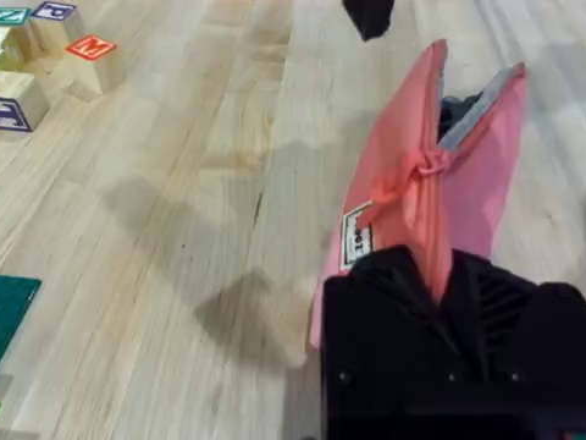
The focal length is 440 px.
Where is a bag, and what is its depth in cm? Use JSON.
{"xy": [424, 202], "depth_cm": 18.5}
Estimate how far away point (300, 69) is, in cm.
41.5
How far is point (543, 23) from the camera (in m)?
0.529
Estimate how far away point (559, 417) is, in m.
0.105
